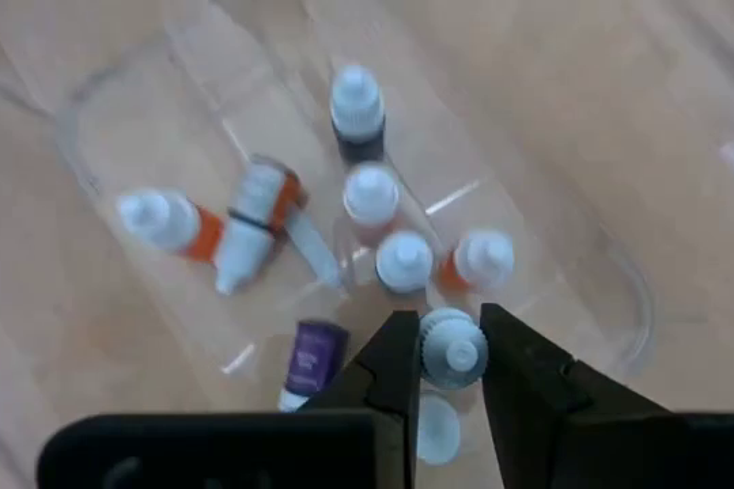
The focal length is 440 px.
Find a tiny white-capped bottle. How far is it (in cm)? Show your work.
Position in the image: (173, 223)
Endpoints: (157, 247), (179, 193)
Apparent size = sqrt((179 - 157)^2 + (247 - 193)^2) = 58 px
Real size: about 1.8 cm
Distance from the camera = focal length * real size / apparent size = 440 * 1.8 / 58 = 13.7 cm
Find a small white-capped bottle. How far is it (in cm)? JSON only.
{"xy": [477, 266], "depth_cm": 13.1}
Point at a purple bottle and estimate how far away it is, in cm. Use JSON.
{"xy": [320, 338], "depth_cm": 14.5}
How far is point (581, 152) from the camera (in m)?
0.18
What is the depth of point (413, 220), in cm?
17.3
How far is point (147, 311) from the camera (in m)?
0.16
